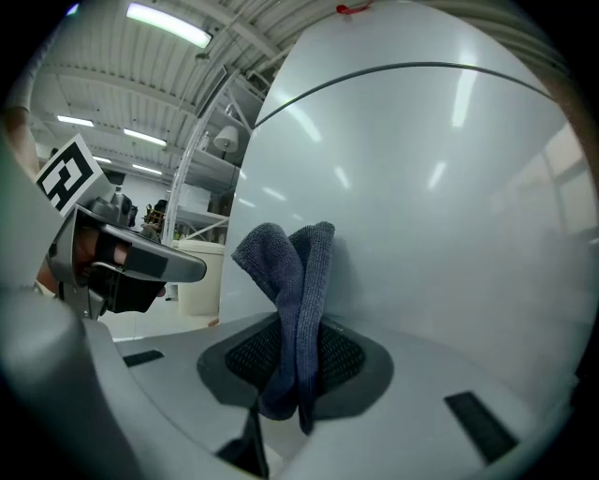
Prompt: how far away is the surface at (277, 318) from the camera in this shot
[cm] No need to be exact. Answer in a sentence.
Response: The z-distance from the camera to the surface at (277, 318) is 9 centimeters.

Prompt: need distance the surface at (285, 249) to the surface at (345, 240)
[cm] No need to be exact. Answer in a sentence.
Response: distance from the surface at (285, 249) to the surface at (345, 240) is roughly 5 centimeters

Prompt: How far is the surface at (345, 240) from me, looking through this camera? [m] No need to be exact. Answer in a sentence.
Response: The camera sees the surface at (345, 240) at a depth of 0.11 meters.

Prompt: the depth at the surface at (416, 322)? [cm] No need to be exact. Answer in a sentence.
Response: The depth of the surface at (416, 322) is 7 centimeters.

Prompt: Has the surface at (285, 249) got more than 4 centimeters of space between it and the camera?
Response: Yes.

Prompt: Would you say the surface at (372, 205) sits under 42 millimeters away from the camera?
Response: No.

